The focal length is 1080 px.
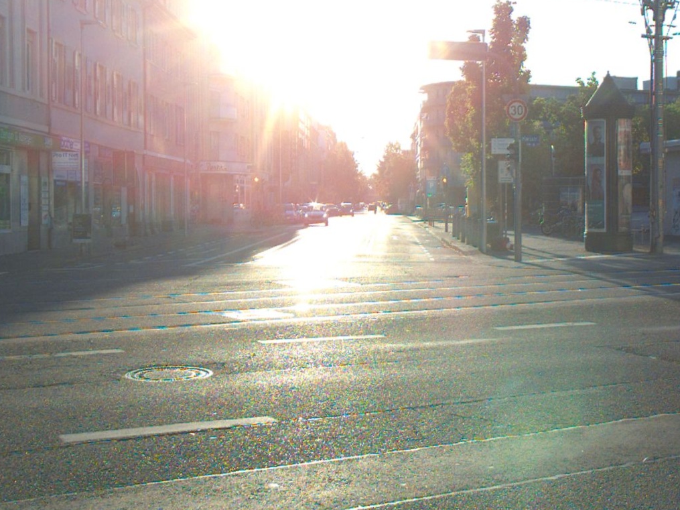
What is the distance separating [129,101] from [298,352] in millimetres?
41224

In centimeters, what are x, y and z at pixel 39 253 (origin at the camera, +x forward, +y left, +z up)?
(3584, 970, 6)

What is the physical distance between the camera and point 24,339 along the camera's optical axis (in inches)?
484

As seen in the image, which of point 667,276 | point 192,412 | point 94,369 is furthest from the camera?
point 667,276

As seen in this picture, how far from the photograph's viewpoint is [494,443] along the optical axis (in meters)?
6.90

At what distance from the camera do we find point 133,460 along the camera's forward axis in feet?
21.8

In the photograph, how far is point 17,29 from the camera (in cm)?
3506

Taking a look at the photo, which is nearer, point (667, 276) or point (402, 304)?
point (402, 304)

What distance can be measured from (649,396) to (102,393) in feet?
14.3

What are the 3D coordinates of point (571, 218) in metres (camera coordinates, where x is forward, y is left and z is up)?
(46.62, -10.11, 1.53)

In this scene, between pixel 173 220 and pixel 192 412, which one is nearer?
pixel 192 412

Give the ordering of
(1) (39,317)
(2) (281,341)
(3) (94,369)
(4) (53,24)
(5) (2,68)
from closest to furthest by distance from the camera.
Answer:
(3) (94,369), (2) (281,341), (1) (39,317), (5) (2,68), (4) (53,24)

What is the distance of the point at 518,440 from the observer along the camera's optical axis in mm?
6978

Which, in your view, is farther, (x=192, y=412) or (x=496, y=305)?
(x=496, y=305)

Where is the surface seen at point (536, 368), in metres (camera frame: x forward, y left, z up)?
(9.88, -1.81, -0.99)

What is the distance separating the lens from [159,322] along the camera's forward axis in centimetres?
1408

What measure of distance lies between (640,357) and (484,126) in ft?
95.2

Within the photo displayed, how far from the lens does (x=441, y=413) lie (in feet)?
26.2

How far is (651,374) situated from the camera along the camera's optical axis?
9.67 m

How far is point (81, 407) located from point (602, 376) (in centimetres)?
443

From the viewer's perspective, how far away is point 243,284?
20.2 m

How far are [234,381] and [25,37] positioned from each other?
29.2m

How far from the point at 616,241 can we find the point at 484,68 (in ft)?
23.3
